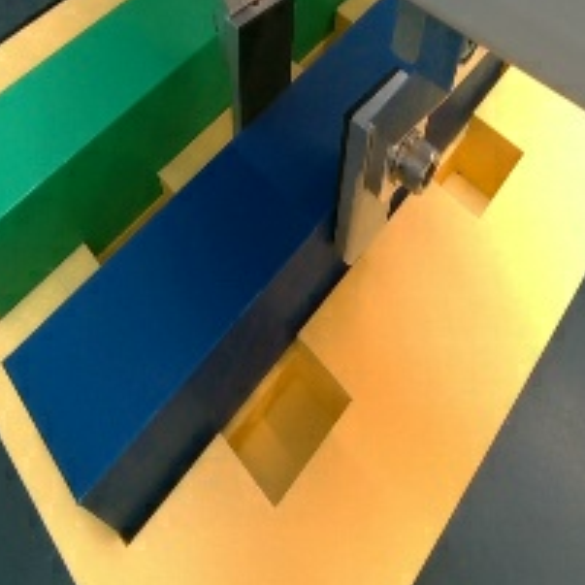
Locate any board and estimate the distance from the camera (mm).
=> (467,452), 132 mm
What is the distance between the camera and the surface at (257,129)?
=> 139 mm
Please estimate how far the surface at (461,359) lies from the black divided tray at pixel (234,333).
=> No black divided tray visible
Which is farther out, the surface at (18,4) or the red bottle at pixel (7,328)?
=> Red bottle not visible
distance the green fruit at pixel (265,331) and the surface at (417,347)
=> Not in frame
